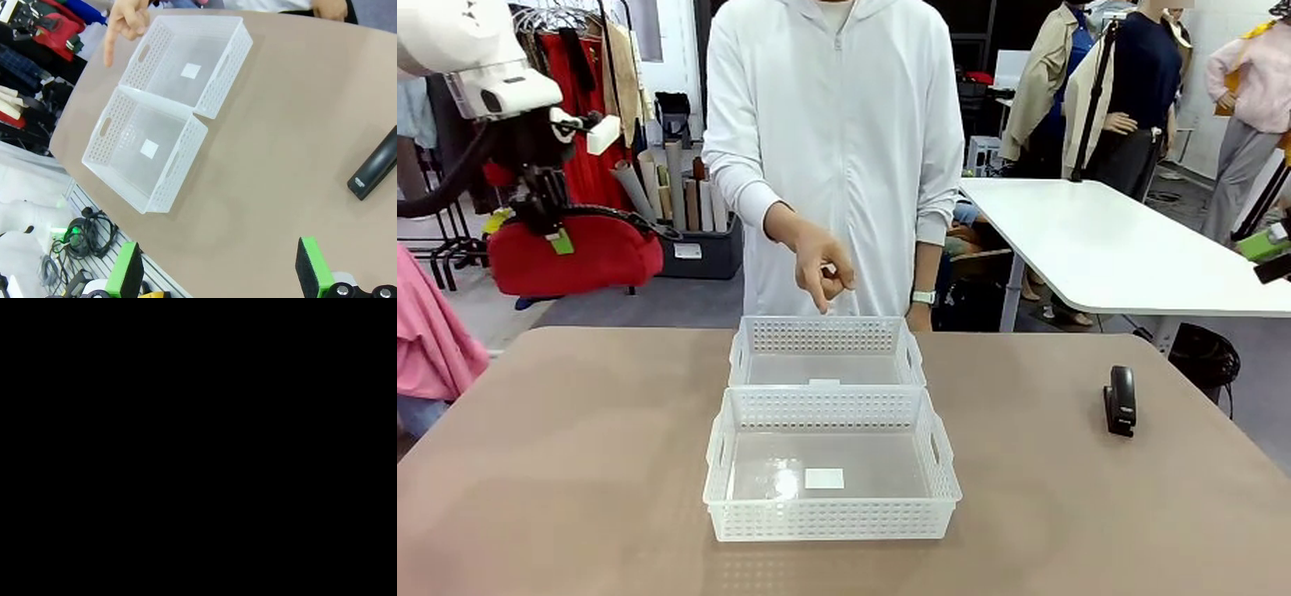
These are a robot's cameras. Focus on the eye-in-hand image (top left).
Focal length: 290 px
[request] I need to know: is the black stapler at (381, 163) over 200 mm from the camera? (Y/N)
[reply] Y
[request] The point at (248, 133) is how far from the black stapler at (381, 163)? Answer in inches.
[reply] Straight line: 9.9 in.
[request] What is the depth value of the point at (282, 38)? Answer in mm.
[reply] Estimated at 556 mm.
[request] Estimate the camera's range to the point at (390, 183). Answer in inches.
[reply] The camera is 14.3 in from the point at (390, 183).
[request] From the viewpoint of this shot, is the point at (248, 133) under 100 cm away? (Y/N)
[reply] Y
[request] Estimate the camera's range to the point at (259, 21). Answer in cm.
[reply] It's roughly 60.7 cm from the lens.
